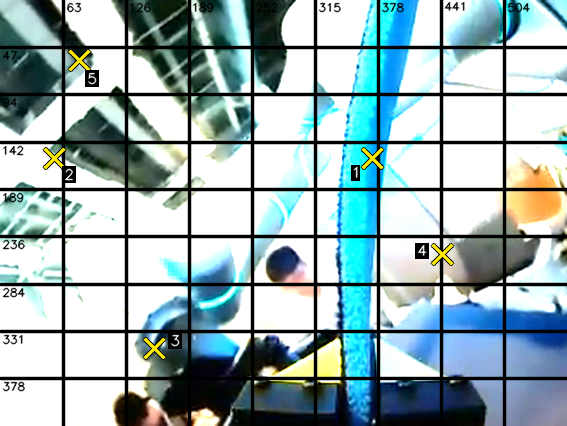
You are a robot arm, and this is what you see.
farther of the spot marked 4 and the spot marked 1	The spot marked 4
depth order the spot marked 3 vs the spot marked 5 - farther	The spot marked 5
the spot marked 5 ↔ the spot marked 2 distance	1.28 m
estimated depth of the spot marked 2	4.13 m
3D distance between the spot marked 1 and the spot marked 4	2.21 m
